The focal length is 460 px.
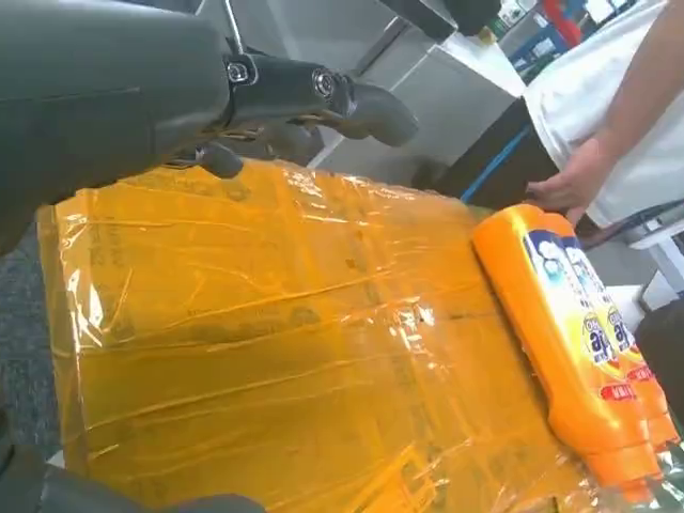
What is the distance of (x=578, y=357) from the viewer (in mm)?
423

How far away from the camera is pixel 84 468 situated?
0.182m

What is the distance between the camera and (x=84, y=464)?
182 mm

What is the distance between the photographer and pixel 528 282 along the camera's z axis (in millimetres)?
460

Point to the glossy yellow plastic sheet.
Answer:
(302, 354)

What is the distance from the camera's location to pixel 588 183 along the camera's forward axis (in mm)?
605
